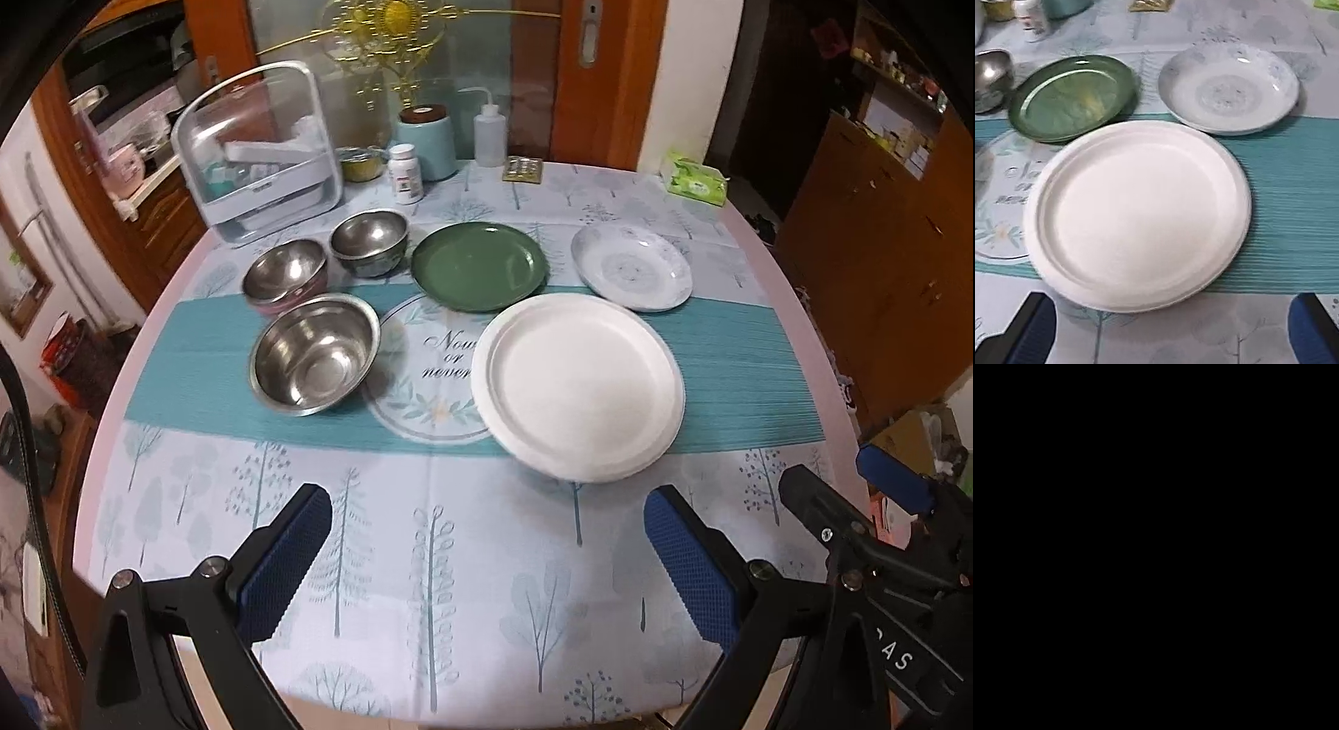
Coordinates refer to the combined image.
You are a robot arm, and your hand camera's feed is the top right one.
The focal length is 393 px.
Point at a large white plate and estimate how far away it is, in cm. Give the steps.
Pixel: (1139, 205)
Endpoints: (1022, 225), (1251, 208)
Size in the image = sqrt((1251 - 1022)**2 + (225 - 208)**2) = 230 px
Real size ~ 22.6 cm
Distance from the camera = focal length * real size / size in the image = 393 * 22.6 / 230 = 38.6 cm
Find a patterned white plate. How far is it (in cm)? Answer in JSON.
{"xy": [1229, 89], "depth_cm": 48.6}
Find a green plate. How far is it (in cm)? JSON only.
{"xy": [1075, 97], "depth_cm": 50.5}
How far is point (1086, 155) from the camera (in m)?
0.434
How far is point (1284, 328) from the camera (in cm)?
31.0
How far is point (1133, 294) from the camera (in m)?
0.333
